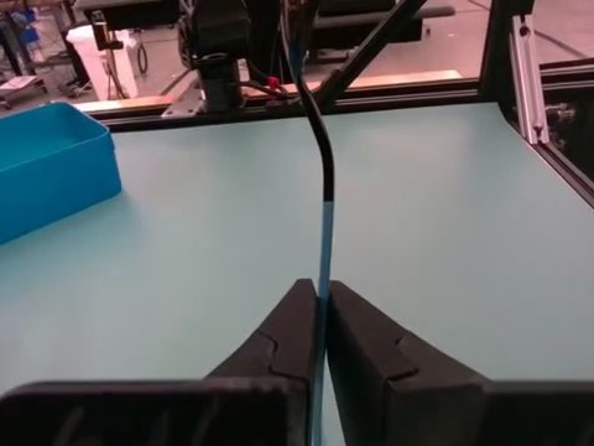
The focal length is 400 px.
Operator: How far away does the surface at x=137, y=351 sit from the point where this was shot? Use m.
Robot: The surface at x=137, y=351 sits about 0.251 m away.
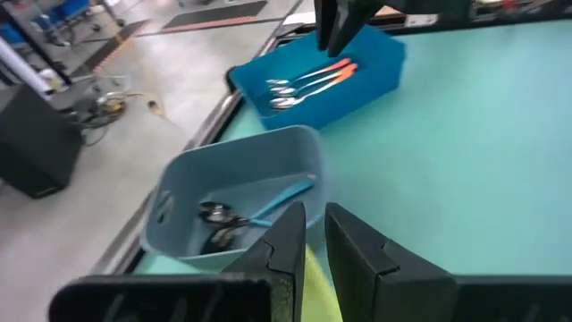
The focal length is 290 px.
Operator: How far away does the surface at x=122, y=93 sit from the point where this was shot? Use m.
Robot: The surface at x=122, y=93 sits about 2.780 m away.
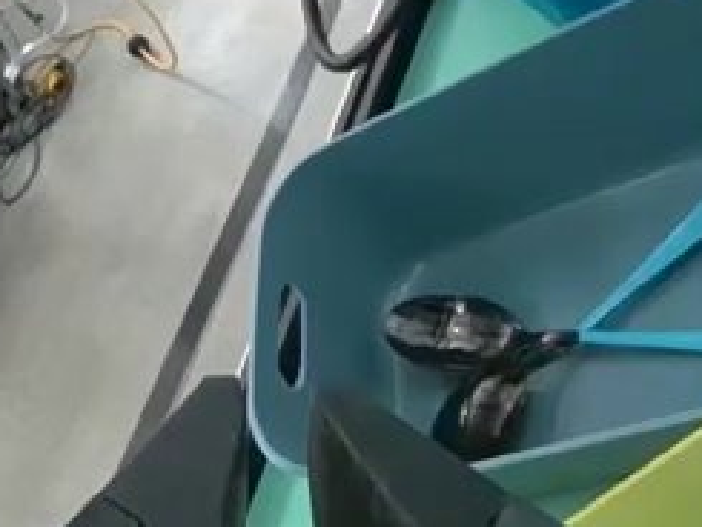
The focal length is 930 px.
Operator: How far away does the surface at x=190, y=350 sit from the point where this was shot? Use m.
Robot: The surface at x=190, y=350 sits about 1.867 m away.
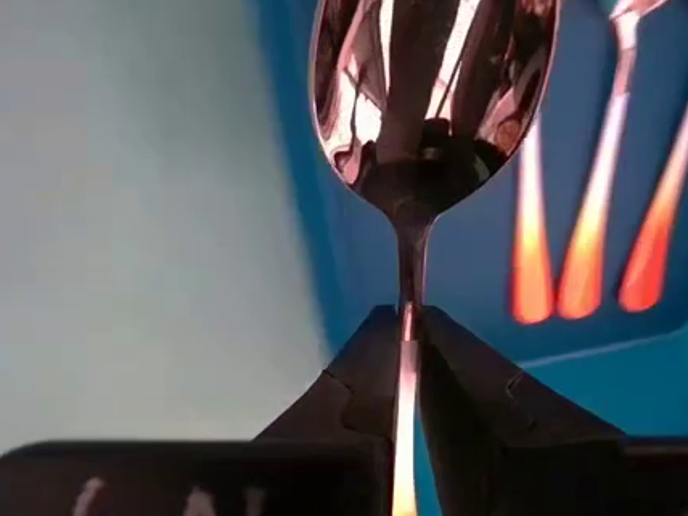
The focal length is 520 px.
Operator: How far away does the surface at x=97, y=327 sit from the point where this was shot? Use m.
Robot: The surface at x=97, y=327 sits about 0.221 m away.
